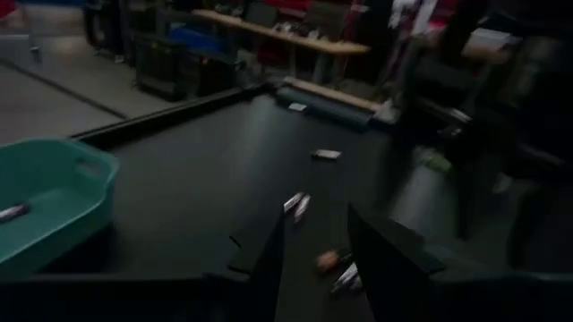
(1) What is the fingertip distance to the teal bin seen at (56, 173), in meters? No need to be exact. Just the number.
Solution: 0.29
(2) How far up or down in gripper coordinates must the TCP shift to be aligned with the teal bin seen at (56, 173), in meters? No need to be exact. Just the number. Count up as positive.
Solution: -0.05
